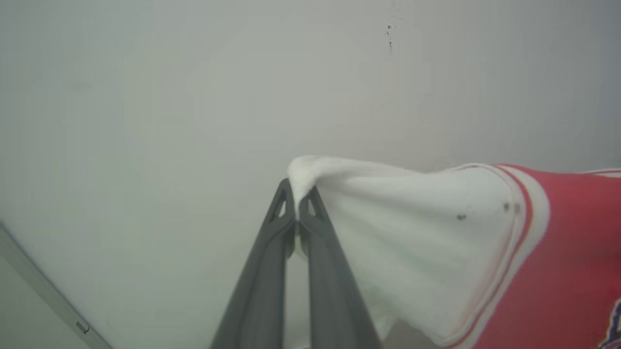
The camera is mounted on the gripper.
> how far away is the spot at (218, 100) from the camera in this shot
402 millimetres
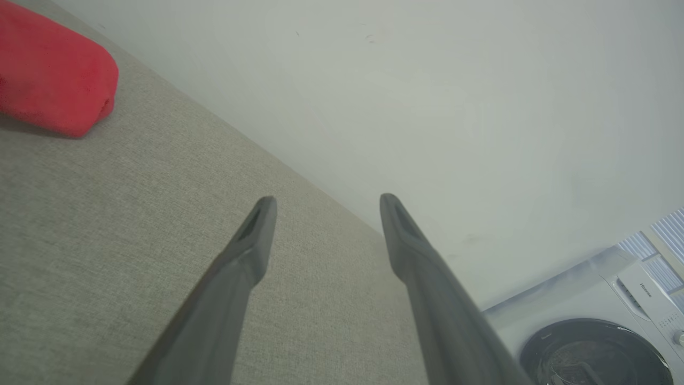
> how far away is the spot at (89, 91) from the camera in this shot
206 millimetres
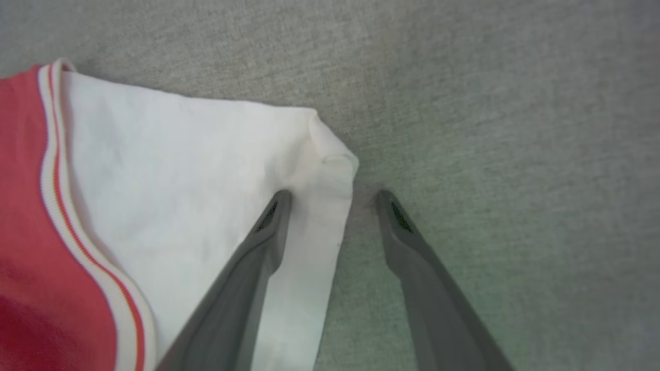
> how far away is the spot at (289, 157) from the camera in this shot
108 millimetres
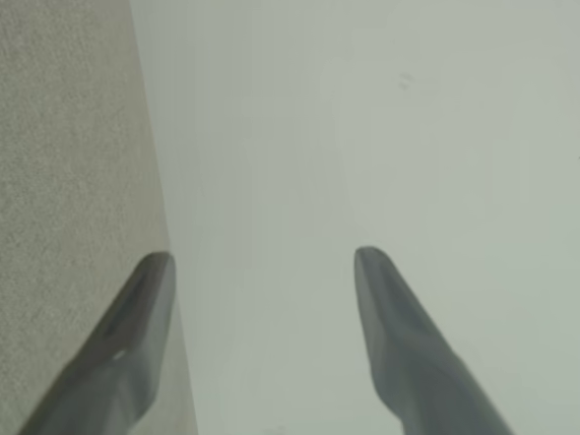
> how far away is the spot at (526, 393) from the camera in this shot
873 millimetres
